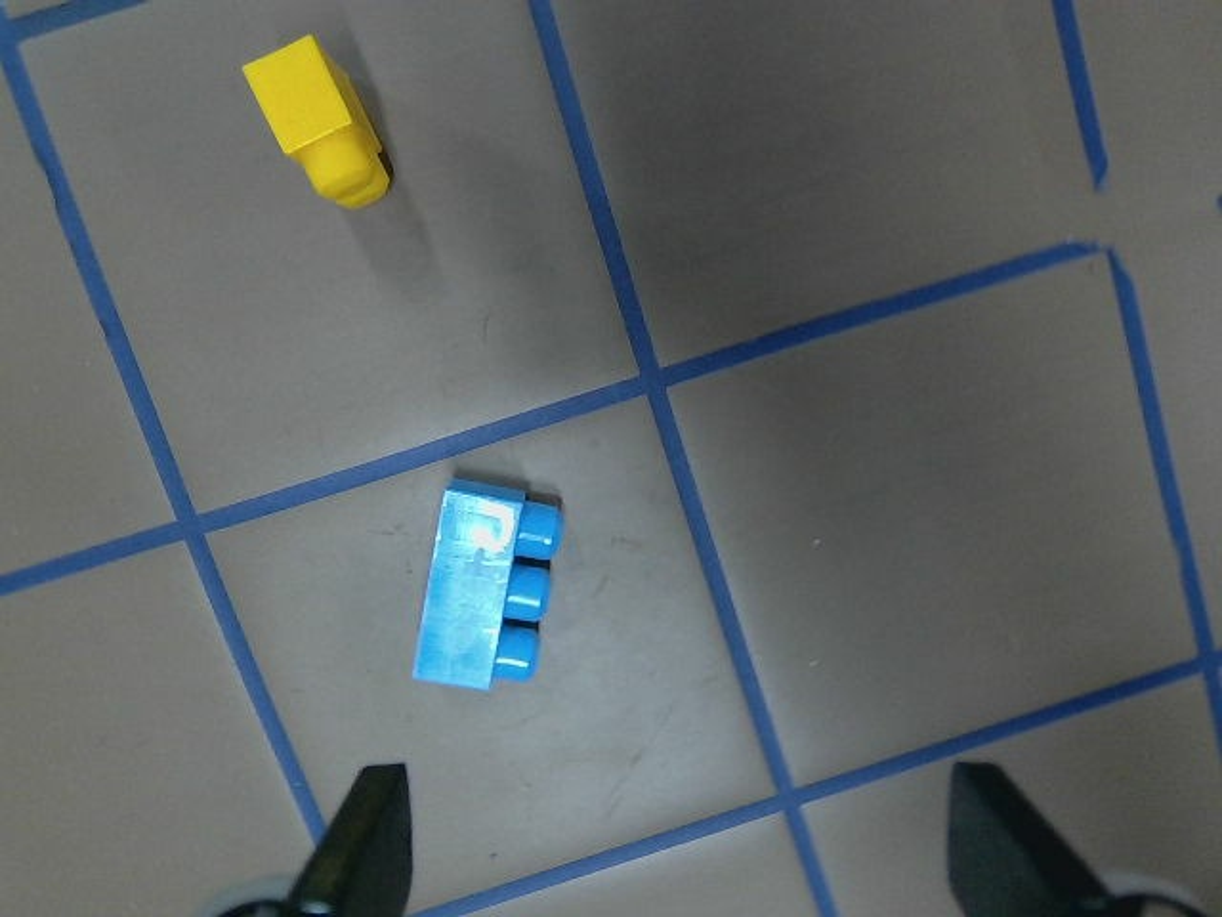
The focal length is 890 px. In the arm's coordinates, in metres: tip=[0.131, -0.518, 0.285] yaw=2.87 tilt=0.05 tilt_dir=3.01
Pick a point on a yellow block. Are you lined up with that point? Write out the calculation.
Yellow block: at (316, 115)
Spot straight below the gripper: (616, 515)
Error right in the image ≈ -0.120 m
Error up in the image ≈ 0.176 m
Image right, in the arm's axes = (cos(yaw), sin(yaw)) = (cos(2.87), sin(2.87)) = (-0.963, 0.268)
Image up, in the arm's axes = (-sin(yaw), cos(yaw)) = (-0.268, -0.963)
Move = error right * image right + error up * image up = -0.120 * (-0.963, 0.268) + 0.176 * (-0.268, -0.963) = (0.068, -0.202) m
Goal = tip + move = (0.131, -0.518) + (0.068, -0.202) = (0.199, -0.720) m
Length of the move = sqrt(0.068^2 + (-0.202)^2) = 0.213 m
Lined up (within 0.02 m)? 0.213 >= 0.02, so no
